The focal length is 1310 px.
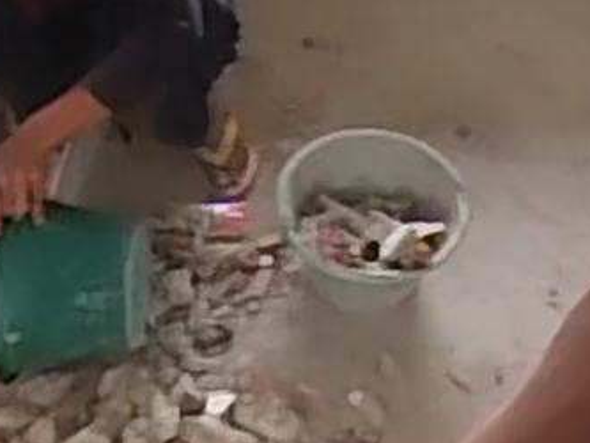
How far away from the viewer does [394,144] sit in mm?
1944

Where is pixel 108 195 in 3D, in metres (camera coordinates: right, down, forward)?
(-0.296, -0.041, 2.113)

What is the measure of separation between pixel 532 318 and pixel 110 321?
0.609 m

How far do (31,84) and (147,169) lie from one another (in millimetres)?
276

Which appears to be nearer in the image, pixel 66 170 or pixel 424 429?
pixel 424 429

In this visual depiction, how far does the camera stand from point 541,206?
6.704 feet

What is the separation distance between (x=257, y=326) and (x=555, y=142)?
57.8 centimetres

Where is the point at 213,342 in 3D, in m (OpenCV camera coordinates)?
(-0.115, 0.173, 1.876)

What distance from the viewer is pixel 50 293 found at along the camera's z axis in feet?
5.484

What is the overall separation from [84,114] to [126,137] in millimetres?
301

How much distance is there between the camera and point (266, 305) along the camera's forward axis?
1.914m

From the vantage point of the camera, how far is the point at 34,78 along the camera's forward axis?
6.169 ft

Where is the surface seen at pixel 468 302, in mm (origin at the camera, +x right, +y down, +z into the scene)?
(257, 119, 1928)

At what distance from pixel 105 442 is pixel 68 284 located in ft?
0.709

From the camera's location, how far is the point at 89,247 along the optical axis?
171.8 cm

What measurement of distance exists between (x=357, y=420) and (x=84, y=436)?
0.367 m

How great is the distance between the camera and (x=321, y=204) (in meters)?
1.968

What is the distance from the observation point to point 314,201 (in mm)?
1959

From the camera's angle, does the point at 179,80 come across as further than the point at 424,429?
Yes

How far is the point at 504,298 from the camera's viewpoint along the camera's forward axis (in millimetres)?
1928
